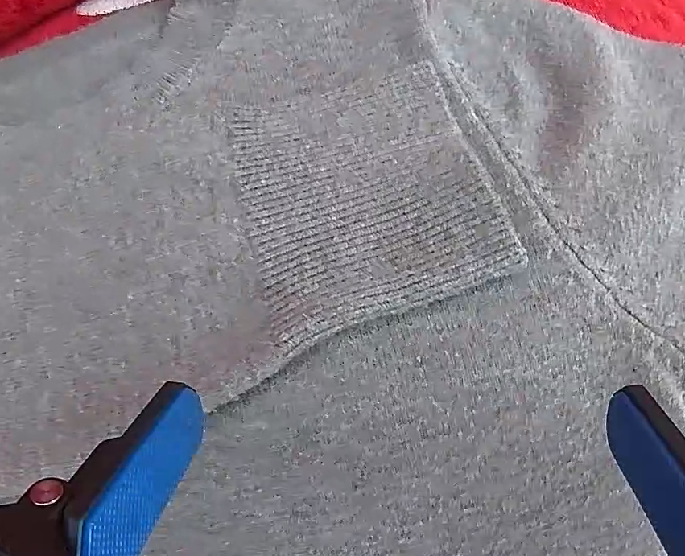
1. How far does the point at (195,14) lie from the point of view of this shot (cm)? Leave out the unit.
19.1
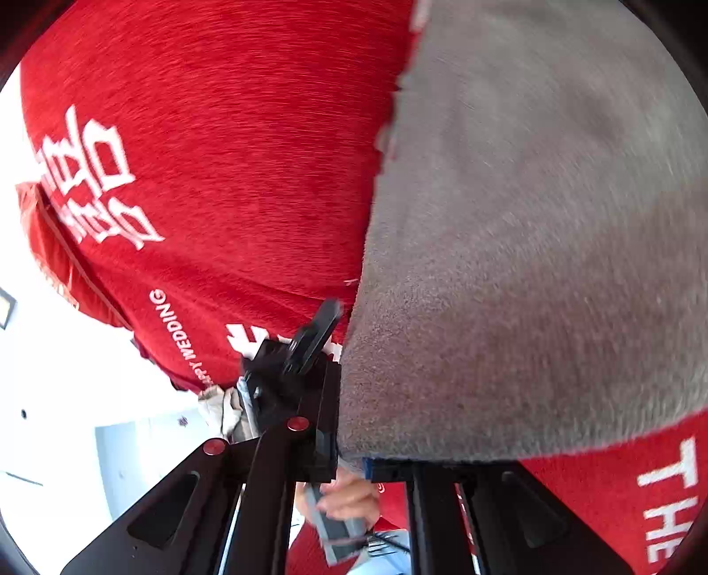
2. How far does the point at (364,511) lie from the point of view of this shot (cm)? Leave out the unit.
15.5
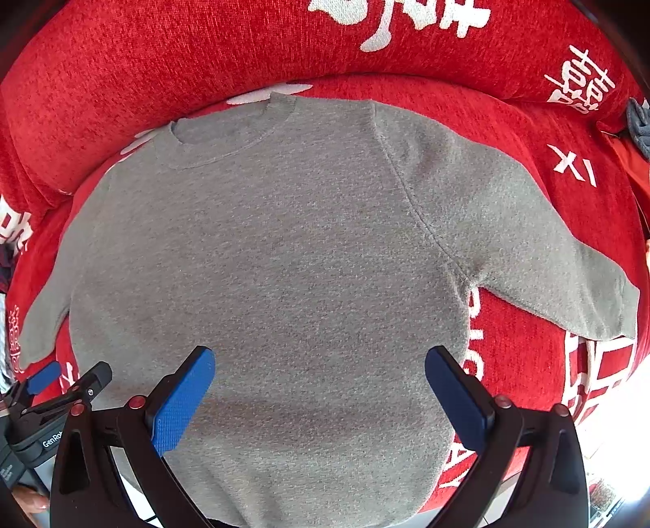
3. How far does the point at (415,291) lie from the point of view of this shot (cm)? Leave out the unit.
16.6
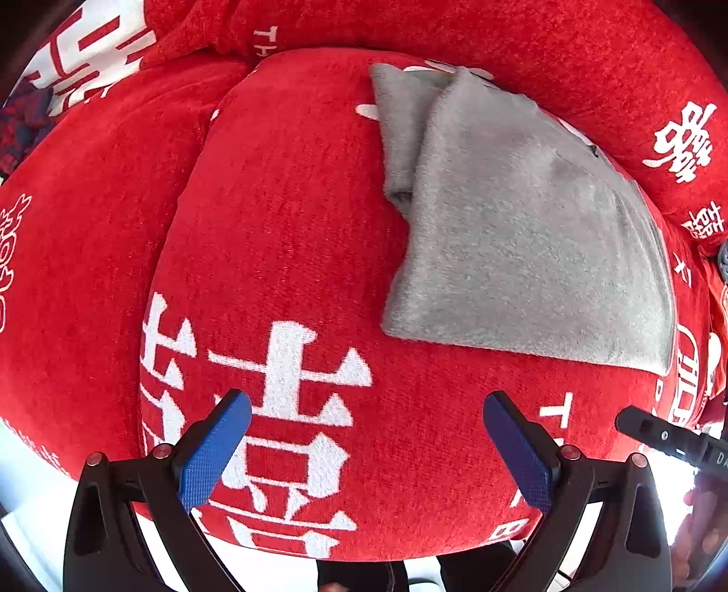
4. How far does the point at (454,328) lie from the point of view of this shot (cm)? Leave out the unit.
15.2
